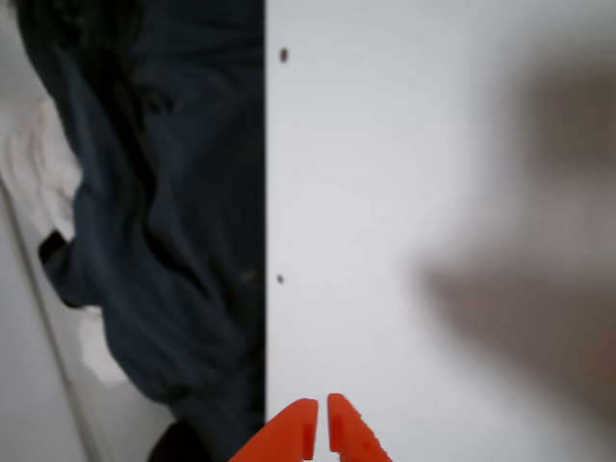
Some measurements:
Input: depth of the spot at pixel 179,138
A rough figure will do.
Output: roughly 41 centimeters
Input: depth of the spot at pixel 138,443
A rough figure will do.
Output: roughly 139 centimeters
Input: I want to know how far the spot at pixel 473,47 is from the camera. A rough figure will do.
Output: roughly 14 centimeters
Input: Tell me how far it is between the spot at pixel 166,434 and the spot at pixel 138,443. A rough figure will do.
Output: roughly 63 centimeters
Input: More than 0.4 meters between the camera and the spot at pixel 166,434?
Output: yes
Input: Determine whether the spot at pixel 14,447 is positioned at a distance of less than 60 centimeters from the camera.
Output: no
